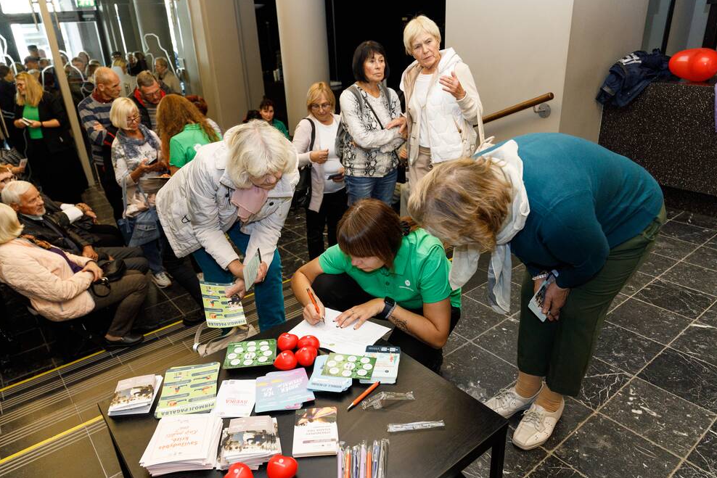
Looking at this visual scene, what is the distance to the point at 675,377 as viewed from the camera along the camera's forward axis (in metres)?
2.38

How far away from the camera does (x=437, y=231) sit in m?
1.38

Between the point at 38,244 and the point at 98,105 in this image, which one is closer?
the point at 38,244

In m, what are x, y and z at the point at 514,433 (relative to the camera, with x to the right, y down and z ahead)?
(0.65, 0.80, 2.07)

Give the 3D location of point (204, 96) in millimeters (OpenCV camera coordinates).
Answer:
(-2170, -2002, 7118)

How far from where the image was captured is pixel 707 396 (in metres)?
2.26

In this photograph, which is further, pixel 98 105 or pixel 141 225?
pixel 98 105

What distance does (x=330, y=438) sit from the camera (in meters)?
1.33

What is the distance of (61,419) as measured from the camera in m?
2.44

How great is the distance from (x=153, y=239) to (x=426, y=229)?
264cm

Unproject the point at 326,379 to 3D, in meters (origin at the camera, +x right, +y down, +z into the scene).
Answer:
(-0.10, 0.43, 1.52)

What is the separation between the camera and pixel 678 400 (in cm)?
224

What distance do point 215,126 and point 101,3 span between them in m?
4.68

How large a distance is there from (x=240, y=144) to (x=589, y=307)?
1.41 m

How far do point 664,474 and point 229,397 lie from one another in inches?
64.5

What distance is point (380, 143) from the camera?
3072 millimetres

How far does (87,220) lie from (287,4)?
8.94 ft

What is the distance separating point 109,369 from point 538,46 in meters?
3.70

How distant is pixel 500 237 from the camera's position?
1.46 m

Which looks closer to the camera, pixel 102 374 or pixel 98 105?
pixel 102 374

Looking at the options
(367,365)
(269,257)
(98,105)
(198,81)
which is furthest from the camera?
(198,81)

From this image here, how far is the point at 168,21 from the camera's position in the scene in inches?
273

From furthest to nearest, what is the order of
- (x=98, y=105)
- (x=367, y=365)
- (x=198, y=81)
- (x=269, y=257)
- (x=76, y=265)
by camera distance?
(x=198, y=81)
(x=98, y=105)
(x=76, y=265)
(x=269, y=257)
(x=367, y=365)
